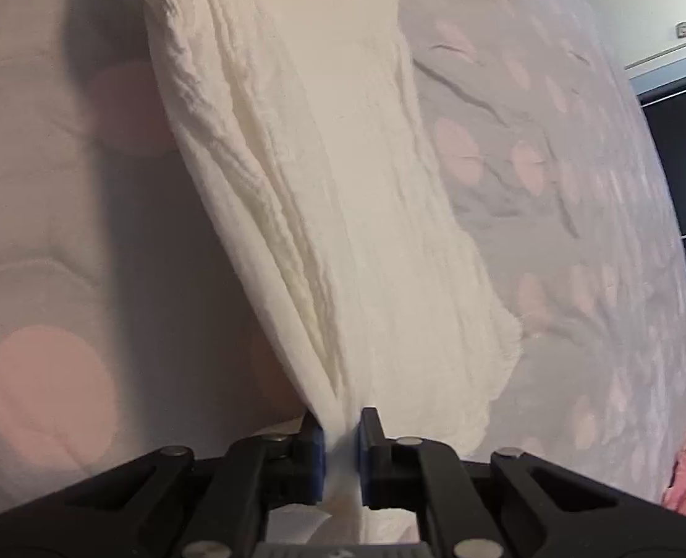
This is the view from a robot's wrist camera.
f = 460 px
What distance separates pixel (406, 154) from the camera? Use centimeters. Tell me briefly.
34.5 cm.

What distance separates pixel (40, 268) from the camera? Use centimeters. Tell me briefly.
20.4 cm.

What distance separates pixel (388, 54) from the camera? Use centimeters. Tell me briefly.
35.9 cm.

